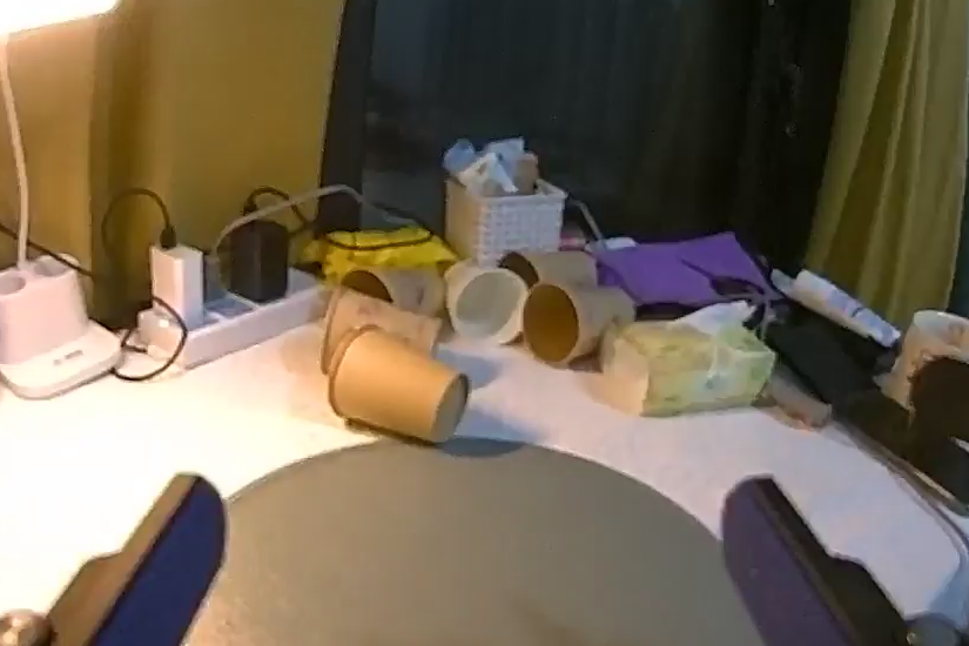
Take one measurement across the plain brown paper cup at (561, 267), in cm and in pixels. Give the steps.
Physical size ≈ 9.8 cm
Endpoints: (499, 266), (597, 268)
Apparent size = √((597 - 499)² + (268 - 266)²) = 98 px
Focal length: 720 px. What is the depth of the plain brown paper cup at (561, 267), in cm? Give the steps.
Distance from the camera = focal length × physical size / apparent size = 720 × 9.8 / 98 = 72.0 cm
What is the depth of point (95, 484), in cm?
39.2
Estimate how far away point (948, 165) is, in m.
1.047
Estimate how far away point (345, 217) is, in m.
0.720
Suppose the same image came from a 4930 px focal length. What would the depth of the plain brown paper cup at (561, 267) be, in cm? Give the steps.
Distance from the camera = focal length × physical size / apparent size = 4930 × 9.8 / 98 = 493.0 cm
